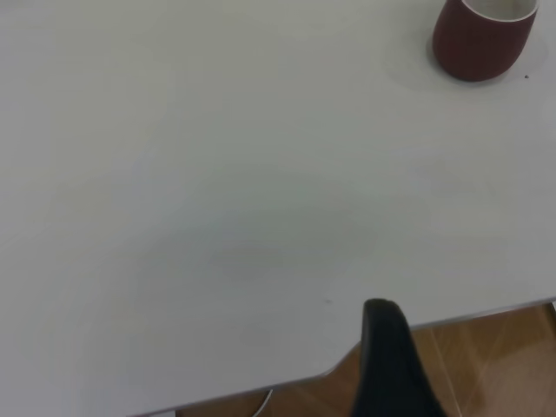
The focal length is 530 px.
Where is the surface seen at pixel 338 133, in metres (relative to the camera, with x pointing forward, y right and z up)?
(0.565, 0.058, 0.087)

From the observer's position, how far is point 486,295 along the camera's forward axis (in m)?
0.490

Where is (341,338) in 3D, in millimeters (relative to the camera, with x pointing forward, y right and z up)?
(472, 51, -110)

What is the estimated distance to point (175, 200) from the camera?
0.531 metres

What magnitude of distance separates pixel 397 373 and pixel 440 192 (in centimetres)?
46.6

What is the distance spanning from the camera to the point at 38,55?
609 millimetres

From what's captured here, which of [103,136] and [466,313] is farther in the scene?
[103,136]

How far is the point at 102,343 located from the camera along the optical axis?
47.0 cm

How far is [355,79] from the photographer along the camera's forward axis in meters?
0.596

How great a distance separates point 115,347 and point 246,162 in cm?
21.7

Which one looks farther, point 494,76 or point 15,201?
point 494,76

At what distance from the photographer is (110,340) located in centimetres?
47.1

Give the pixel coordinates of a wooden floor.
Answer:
(505, 347)

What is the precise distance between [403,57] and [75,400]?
0.484 meters

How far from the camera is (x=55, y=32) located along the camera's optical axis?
0.623 meters

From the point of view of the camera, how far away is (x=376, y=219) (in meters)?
0.523

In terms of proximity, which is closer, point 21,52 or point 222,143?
point 222,143

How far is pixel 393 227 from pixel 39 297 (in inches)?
13.21
